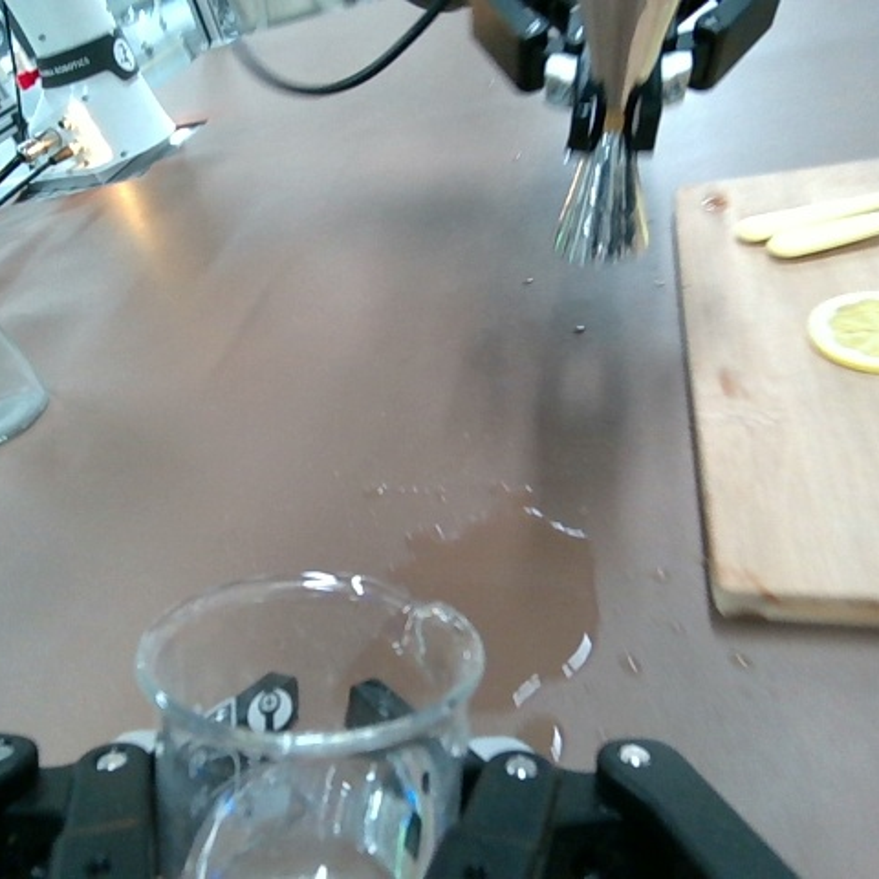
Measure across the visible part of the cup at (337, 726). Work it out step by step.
Actual size ≈ 5.4 cm
Edges: (162, 726), (467, 726)
Size in the image = 467 - 162 = 305 px
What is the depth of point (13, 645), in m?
0.354
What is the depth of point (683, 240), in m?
0.430
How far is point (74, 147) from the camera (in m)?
0.940
